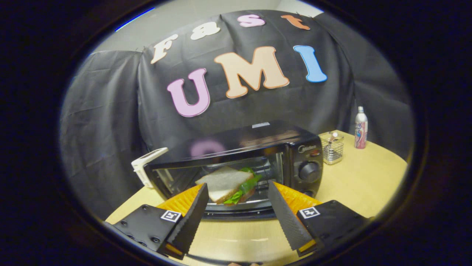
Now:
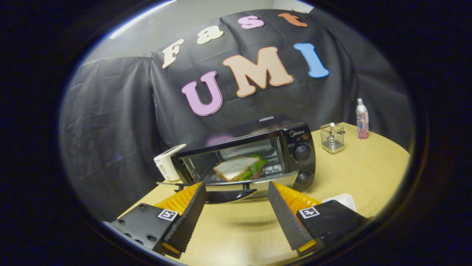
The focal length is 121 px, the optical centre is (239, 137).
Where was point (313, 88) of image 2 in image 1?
[309, 93]
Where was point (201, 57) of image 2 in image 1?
[192, 53]
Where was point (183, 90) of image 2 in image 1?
[168, 87]
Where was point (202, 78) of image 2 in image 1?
[190, 75]
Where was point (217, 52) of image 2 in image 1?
[210, 49]
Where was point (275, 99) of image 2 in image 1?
[268, 103]
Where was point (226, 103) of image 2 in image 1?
[214, 104]
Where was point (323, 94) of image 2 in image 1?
[319, 100]
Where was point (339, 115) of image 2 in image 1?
[334, 122]
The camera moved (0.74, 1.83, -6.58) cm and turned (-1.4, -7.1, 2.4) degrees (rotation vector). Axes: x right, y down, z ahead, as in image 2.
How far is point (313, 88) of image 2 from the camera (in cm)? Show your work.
In image 1: (309, 93)
Lens distortion: too large to triangulate
Depth by eye ≈ 55.7 cm
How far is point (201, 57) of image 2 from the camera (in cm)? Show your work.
In image 1: (192, 53)
Lens distortion: too large to triangulate
Depth by eye ≈ 63.5 cm
